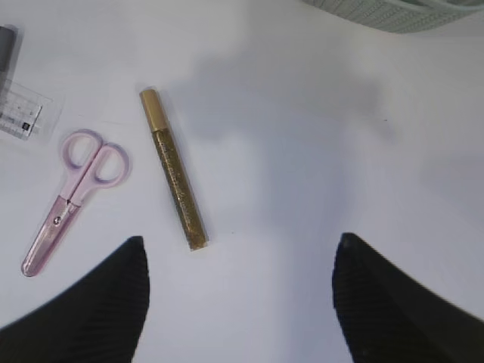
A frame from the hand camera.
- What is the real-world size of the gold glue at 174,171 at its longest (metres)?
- Somewhere around 0.130 meters.
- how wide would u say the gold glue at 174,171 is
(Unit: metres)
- 0.015 meters
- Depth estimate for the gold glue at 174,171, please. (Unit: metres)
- About 0.285 meters.
